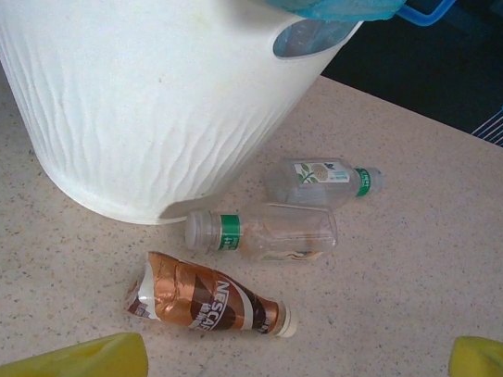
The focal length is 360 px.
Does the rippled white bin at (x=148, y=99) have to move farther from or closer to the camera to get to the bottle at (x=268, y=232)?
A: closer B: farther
B

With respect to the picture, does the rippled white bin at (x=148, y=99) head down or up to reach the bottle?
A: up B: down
B

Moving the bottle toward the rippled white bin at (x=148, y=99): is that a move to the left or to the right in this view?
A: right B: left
B

